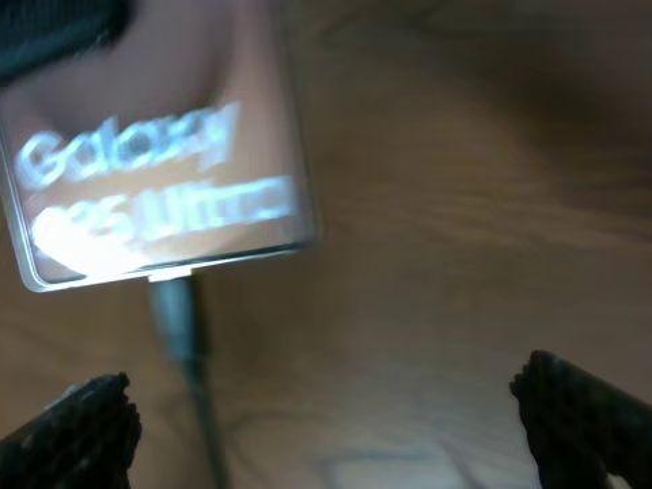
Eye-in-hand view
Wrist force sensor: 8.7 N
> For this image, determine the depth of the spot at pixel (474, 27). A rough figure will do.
about 45 cm
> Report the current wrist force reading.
8.7 N
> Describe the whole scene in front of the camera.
A device with a lit screen showing large white text lies at the upper left on a brown wood-grain surface, with a dark cable plugged into its bottom edge. Dark, textured gripper fingers reach in from the lower left and lower right corners, and another dark object covers part of the screen at the top left. The image is quite blurry.
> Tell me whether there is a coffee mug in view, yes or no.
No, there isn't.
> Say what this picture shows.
It shows a blurry view of a lit phone plugged into a cable on a wood-grain surface, with dark gripper fingers at the lower corners.
